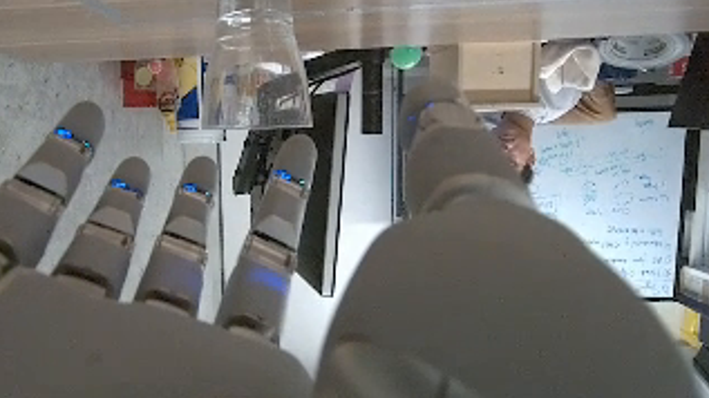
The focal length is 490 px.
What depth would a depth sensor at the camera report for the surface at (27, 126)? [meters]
0.670 m

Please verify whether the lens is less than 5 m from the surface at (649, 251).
yes

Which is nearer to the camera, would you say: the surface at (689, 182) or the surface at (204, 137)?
the surface at (204, 137)

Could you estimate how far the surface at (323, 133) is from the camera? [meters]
0.978 m

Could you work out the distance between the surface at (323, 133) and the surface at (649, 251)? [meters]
2.041 m

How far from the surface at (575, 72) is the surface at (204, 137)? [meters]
0.733 m

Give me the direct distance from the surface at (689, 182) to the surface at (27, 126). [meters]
2.620 m

